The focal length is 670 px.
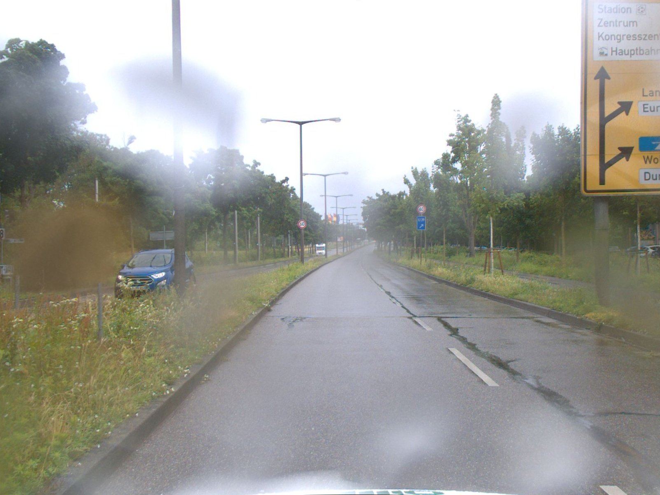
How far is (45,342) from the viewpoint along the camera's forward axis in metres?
5.62

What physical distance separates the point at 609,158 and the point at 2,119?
21607mm

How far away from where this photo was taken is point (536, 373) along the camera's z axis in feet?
26.8

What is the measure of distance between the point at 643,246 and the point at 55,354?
8177 mm

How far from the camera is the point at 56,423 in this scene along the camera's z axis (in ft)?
16.0

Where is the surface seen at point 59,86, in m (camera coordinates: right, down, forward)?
(-11.13, -6.31, 27.85)

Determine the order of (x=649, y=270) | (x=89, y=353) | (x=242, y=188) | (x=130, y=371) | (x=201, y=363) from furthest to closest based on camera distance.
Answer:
(x=242, y=188), (x=649, y=270), (x=201, y=363), (x=130, y=371), (x=89, y=353)

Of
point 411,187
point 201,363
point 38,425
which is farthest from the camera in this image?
point 411,187

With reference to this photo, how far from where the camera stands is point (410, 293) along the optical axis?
4673 cm

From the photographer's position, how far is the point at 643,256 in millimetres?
9877

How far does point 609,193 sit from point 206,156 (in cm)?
5179

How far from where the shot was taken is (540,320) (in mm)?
14537

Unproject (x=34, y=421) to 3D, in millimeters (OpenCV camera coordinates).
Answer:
(-2077, 1171, 4783)

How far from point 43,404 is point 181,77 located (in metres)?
9.72

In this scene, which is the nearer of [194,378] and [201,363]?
[194,378]

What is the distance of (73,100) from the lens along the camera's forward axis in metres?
28.3

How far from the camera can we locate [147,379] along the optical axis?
6715 mm

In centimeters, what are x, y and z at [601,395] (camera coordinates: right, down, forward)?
(287, 149, 694)

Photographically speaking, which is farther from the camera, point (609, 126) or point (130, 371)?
point (609, 126)

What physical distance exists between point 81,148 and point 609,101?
20230 millimetres

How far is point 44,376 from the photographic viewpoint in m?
5.27

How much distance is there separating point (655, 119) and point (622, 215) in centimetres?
546
